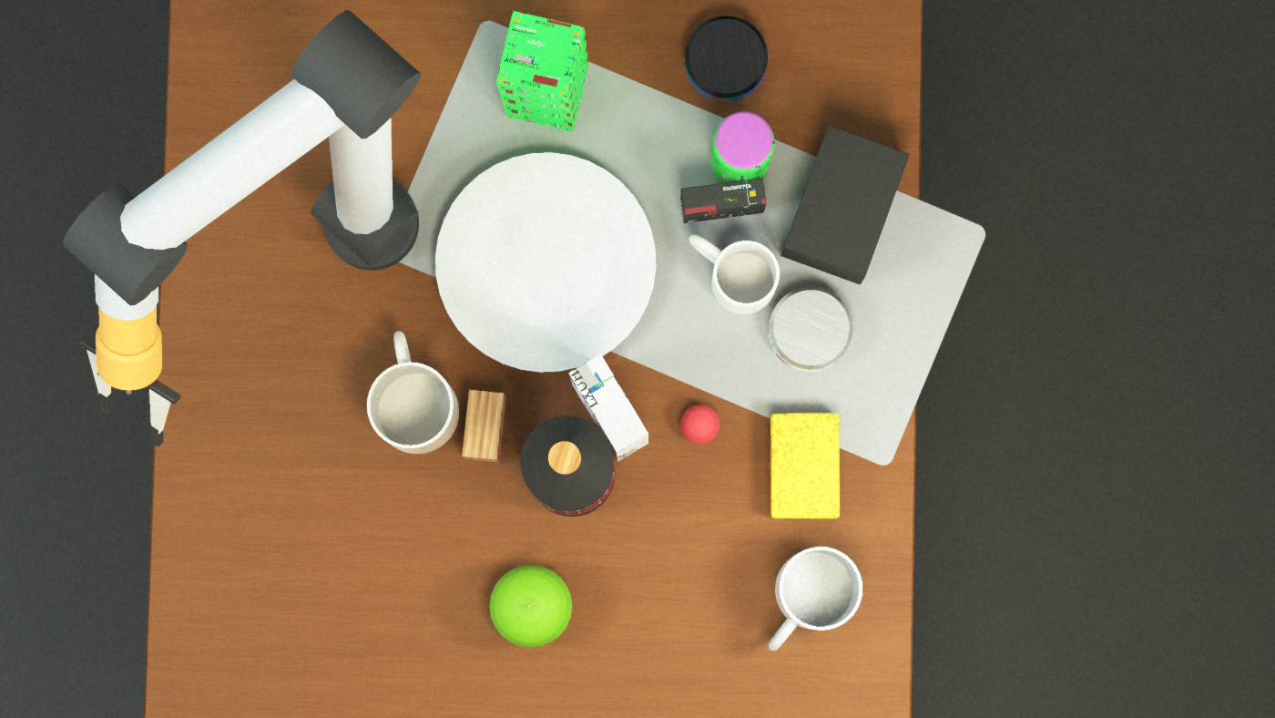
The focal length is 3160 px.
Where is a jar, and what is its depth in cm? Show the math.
Position in the image: (741, 148)
Endpoints: (742, 112), (742, 179)
Apparent size = 179 - 112 = 67 px
Physical size ≈ 6.7 cm
Distance from the camera = focal length * physical size / apparent size = 3160 * 6.7 / 67 = 316.0 cm
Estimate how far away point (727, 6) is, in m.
3.27
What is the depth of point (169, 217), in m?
2.71
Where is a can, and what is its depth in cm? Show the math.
Position in the image: (810, 329)
Endpoints: (810, 287), (810, 371)
Apparent size = 371 - 287 = 84 px
Physical size ≈ 8.5 cm
Distance from the camera = focal length * physical size / apparent size = 3160 * 8.5 / 84 = 319.8 cm
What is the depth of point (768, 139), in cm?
311.6
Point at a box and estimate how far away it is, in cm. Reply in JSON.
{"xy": [543, 71], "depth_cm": 304.5}
